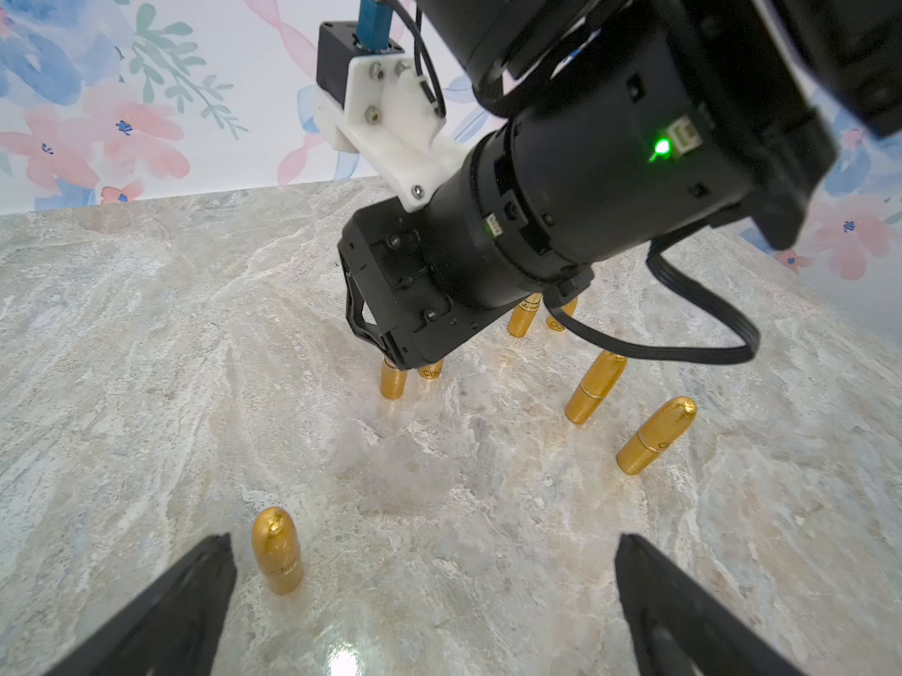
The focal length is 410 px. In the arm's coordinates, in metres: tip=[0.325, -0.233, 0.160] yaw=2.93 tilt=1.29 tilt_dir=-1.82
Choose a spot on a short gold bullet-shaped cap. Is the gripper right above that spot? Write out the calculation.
Short gold bullet-shaped cap: at (278, 552)
Where the gripper would land: (382, 670)
Offset right in the picture ~ -0.050 m
Offset up in the picture ~ 0.026 m
Picture right, in the arm's axes = (cos(yaw), sin(yaw)) = (cos(2.93), sin(2.93)) = (-0.978, 0.210)
Picture up, in the arm's axes = (-sin(yaw), cos(yaw)) = (-0.210, -0.978)
Move = offset right * picture right + offset up * picture up = -0.050 * (-0.978, 0.210) + 0.026 * (-0.210, -0.978) = (0.043, -0.036) m
Target = tip + move = (0.325, -0.233) + (0.043, -0.036) = (0.368, -0.269) m
Distance to move = sqrt(0.043**2 + (-0.036)**2) = 0.056 m
Lined up (within 0.02 m)? 0.056 >= 0.02, so no
